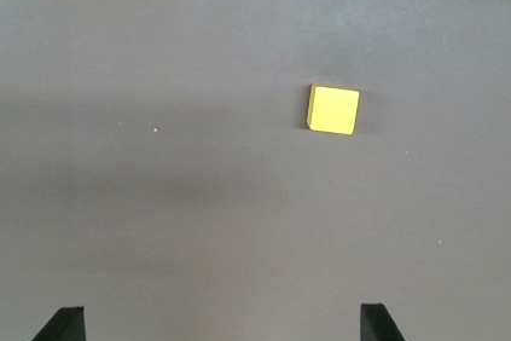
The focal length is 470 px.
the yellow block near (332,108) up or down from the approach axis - Up.
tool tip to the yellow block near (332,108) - 39 centimetres.
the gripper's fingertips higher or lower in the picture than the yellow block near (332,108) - Lower.
